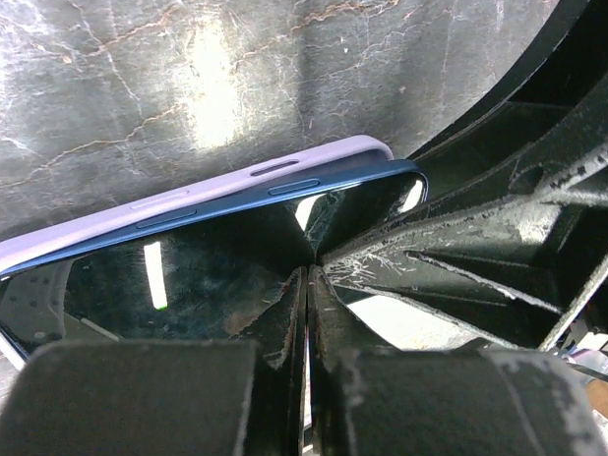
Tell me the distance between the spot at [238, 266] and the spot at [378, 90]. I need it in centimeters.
8.8 centimeters

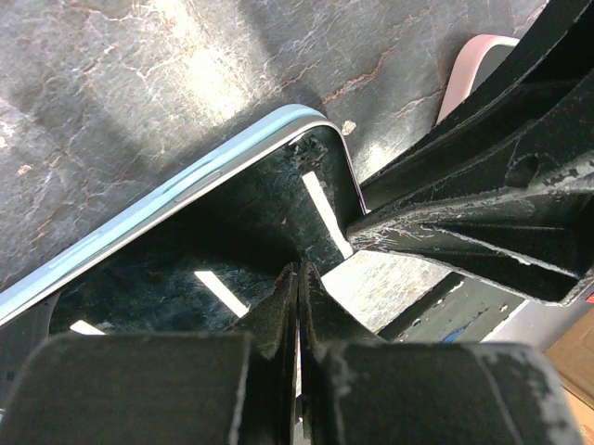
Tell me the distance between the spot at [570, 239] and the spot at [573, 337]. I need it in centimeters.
47.6 centimeters

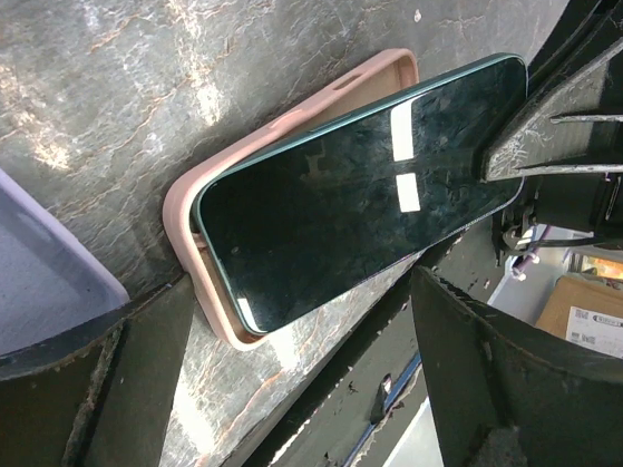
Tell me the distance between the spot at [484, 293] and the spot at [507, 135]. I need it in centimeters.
26.6 centimeters

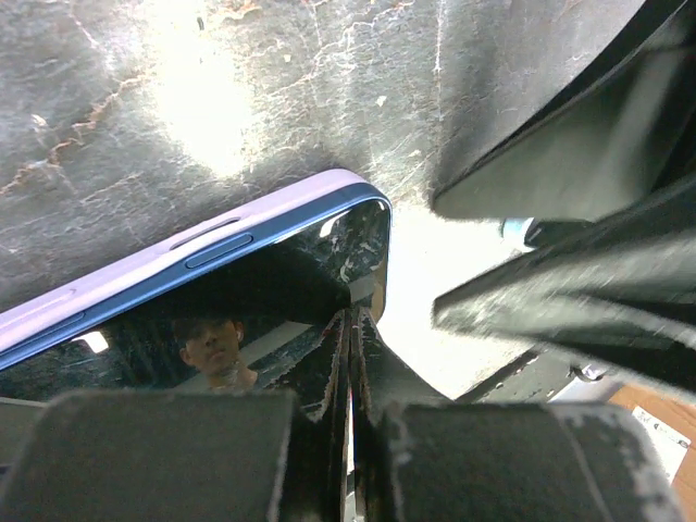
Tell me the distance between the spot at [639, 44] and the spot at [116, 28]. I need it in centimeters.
13.2 centimeters

